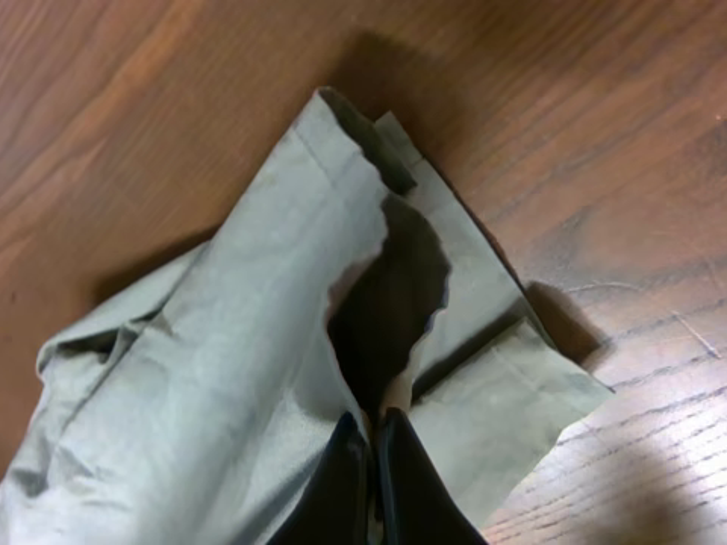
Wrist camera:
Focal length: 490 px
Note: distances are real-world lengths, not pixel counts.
Q1. How far apart, point to point, are point (143,80) and point (595,141)? Round it.
A1. It's about 9 inches.

Q2. Point (661,62) from point (317,155), distance? Round it.
A2. About 6 inches apart.

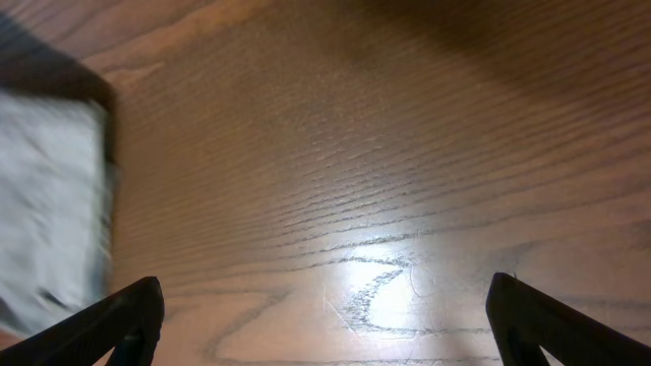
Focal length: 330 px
Q3. How far apart, point to point, are point (487,174) and point (565,27)? Round it.
A3. It's about 3 inches.

Q4. Point (245,20) from point (365,22), distance? Round it.
A4. About 3 inches apart.

